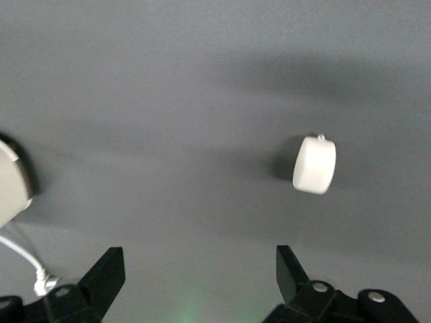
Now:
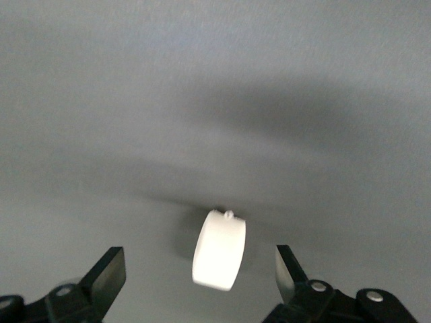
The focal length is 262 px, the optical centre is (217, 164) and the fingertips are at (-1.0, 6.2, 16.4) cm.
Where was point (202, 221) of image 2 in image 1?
[298, 146]
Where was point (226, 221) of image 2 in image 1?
[321, 141]
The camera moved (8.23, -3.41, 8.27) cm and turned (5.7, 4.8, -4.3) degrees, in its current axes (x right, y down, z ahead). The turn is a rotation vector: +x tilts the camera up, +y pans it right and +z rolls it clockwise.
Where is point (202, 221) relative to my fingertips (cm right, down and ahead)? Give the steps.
Match in image 1: (298, 146)
Lens distortion: small
Without the rotation = (298, 146) rotated by (-5.7, -4.8, 4.3) degrees = (275, 177)
Shift in x = 275 - 202 = 73 px
Pixels from centre = 275 - 217 = 58 px
Depth = (focal length * move right - pixels from centre * move ahead) / shift = (262 * 8.23 - 58 * 8.27) / 73 = (2156.26 - 479.66) / 73 = 1676.6 / 73 = 23.0 cm
Right of the camera = (x - centre x) * depth / focal length = (202 - 217) * 23.0 / 262 = -1.3 cm
Down from the camera = (y - centre y) * depth / focal length = (221 - 164) * 23.0 / 262 = 5.0 cm
From the fingertips = (right, down, depth) - fingertips = (-1.3, 5.0, 23.0) - (-1.0, 6.2, 16.4) = (-0.3, -1.2, 6.6) cm
Is that point where the fingertips would close? no
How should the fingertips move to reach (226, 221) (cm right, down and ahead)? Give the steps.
Match in image 1: (321, 141)
Lens distortion: small
Without the rotation = (321, 141) rotated by (-5.7, -4.8, 4.3) degrees = (297, 174)
Shift in x = 297 - 226 = 71 px
Pixels from centre = 297 - 217 = 80 px
Depth = (focal length * move right - pixels from centre * move ahead) / shift = (262 * 8.23 - 80 * 8.27) / 71 = (2156.26 - 661.6) / 71 = 1494.66 / 71 = 21.1 cm
Right of the camera = (x - centre x) * depth / focal length = (226 - 217) * 21.1 / 262 = 0.7 cm
Down from the camera = (y - centre y) * depth / focal length = (221 - 164) * 21.1 / 262 = 4.6 cm
From the fingertips = (right, down, depth) - fingertips = (0.7, 4.6, 21.1) - (-1.0, 6.2, 16.4) = (1.7, -1.6, 4.7) cm
Is that point where the fingertips would close? no
